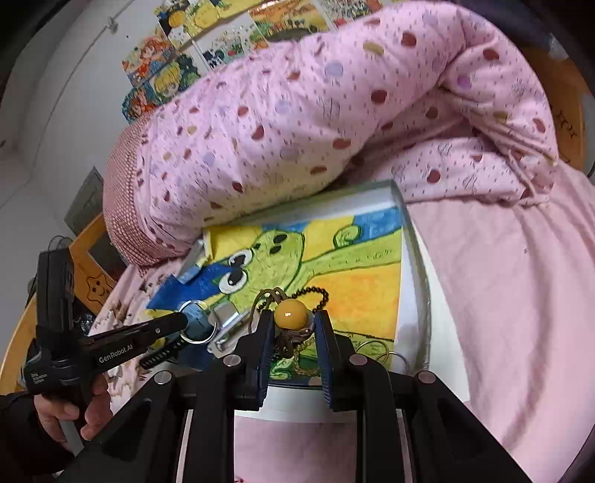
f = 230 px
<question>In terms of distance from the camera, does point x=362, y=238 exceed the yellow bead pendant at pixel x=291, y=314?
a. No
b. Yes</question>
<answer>b.</answer>
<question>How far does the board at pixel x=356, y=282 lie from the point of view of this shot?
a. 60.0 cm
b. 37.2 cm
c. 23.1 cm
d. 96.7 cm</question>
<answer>c.</answer>
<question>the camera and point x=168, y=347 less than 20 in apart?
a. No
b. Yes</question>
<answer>b.</answer>
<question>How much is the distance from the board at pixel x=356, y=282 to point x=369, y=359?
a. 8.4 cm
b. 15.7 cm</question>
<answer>b.</answer>
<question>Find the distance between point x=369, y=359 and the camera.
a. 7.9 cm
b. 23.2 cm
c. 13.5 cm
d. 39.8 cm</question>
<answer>a.</answer>
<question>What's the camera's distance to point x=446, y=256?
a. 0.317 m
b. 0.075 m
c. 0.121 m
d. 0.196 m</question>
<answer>d.</answer>
